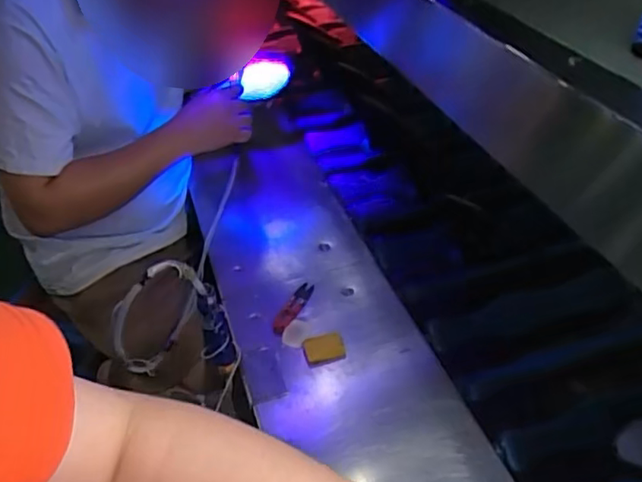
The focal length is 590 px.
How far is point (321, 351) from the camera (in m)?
0.753
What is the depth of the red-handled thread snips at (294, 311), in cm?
82.4
